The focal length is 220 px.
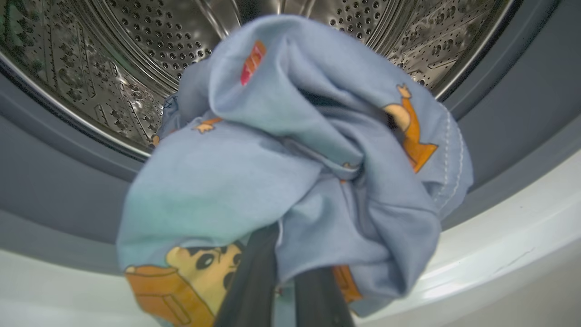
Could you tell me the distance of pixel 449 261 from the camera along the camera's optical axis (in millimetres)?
173

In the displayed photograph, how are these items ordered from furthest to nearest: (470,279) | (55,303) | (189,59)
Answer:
(189,59)
(470,279)
(55,303)

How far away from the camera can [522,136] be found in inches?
4.21

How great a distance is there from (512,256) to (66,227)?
0.941 ft

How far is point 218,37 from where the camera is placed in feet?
1.205

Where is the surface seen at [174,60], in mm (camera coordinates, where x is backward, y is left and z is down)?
(-388, 207, -173)

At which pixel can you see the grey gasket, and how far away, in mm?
(54,182), 103 mm

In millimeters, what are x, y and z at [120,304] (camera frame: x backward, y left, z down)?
(-142, 116, 101)

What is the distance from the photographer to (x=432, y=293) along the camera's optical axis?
0.588 feet

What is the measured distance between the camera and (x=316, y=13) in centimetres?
36.2

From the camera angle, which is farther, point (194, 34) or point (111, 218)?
point (194, 34)

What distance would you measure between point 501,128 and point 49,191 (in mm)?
235

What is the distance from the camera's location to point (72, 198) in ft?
0.344

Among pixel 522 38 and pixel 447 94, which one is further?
pixel 447 94

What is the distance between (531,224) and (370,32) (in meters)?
0.366

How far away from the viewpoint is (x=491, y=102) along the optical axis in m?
0.124

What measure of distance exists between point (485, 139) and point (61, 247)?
0.742 ft

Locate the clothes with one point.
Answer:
(291, 150)

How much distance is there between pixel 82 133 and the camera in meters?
0.138
